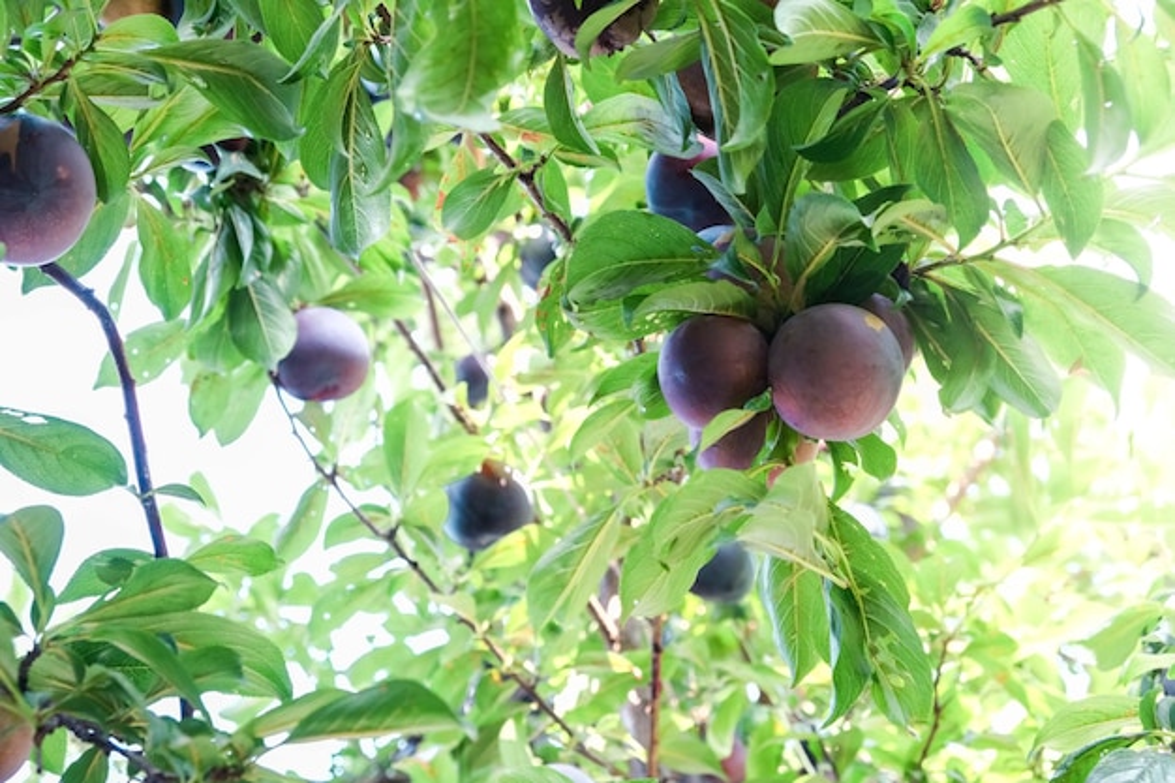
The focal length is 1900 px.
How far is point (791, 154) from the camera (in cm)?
69.2
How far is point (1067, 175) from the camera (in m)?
0.655
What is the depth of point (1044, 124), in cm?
65.2
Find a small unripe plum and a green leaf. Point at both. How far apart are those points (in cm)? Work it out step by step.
Small unripe plum: at (834, 372), depth ≈ 65.4 cm
Green leaf: at (378, 714), depth ≈ 67.0 cm
Gap across the image ≈ 20.0 cm
Depth gap = 67.0 - 65.4 = 1.6 cm
Total distance = √(gap across the image² + depth gap²) = √(20.0² + 1.6²) = 20.1 cm
